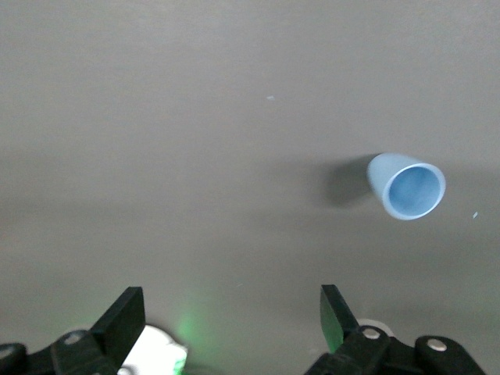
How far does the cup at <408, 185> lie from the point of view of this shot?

about 462 mm

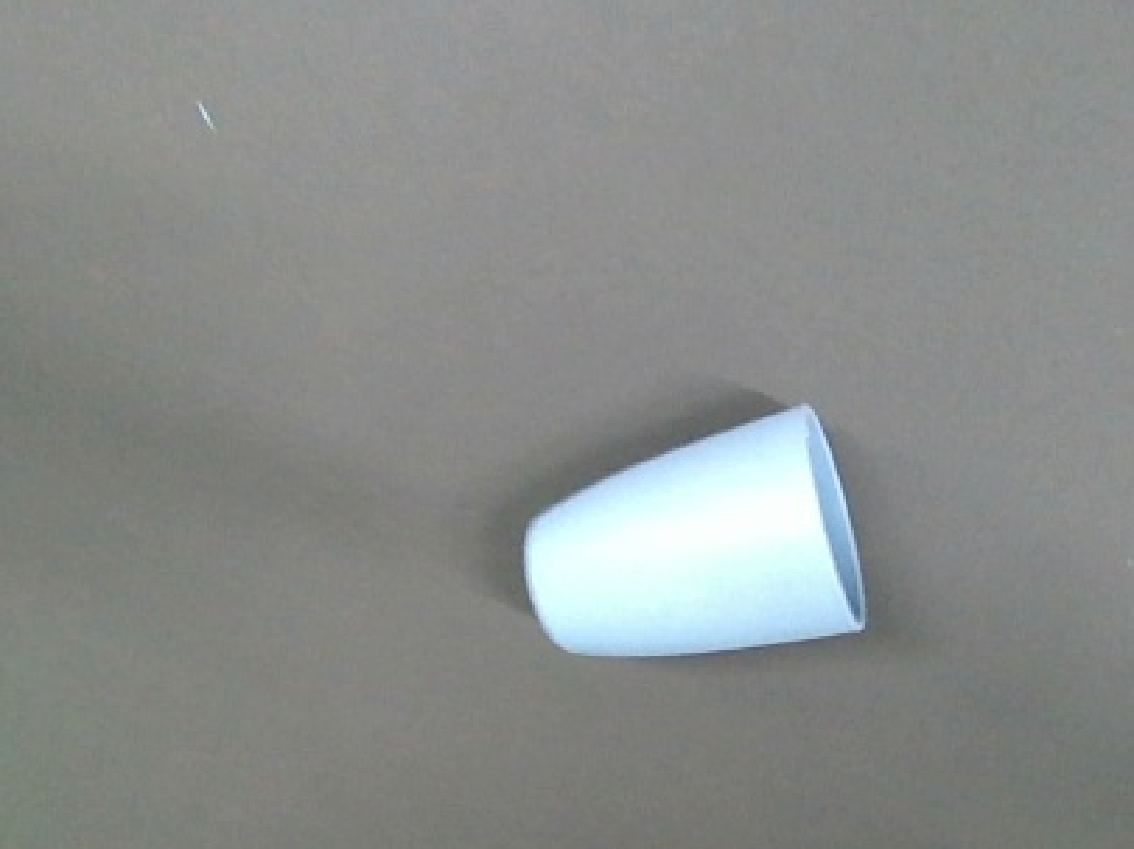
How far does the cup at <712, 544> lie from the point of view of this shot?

about 349 mm

